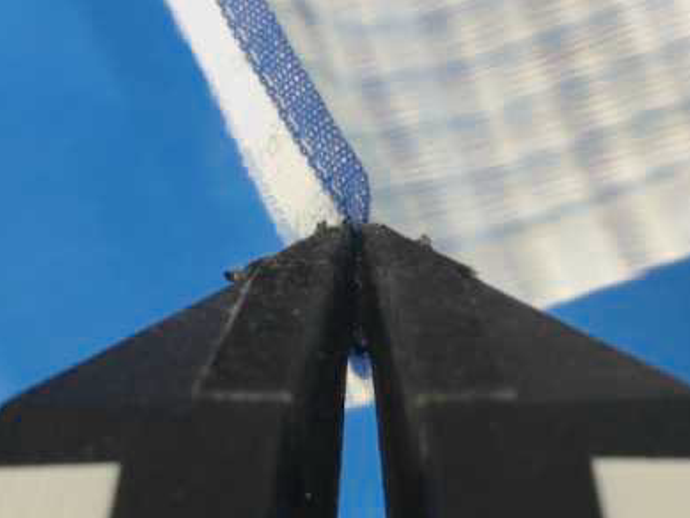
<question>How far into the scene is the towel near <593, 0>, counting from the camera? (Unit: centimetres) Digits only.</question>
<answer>27.0</answer>
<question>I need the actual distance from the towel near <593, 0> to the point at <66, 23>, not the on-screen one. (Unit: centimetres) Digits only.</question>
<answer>12.7</answer>
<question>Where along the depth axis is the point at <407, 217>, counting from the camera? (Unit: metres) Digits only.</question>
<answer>0.267</answer>
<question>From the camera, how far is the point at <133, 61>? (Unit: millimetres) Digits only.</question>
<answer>277</answer>
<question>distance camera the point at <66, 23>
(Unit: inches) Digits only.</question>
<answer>11.0</answer>
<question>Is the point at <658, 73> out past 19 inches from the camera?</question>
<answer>no</answer>
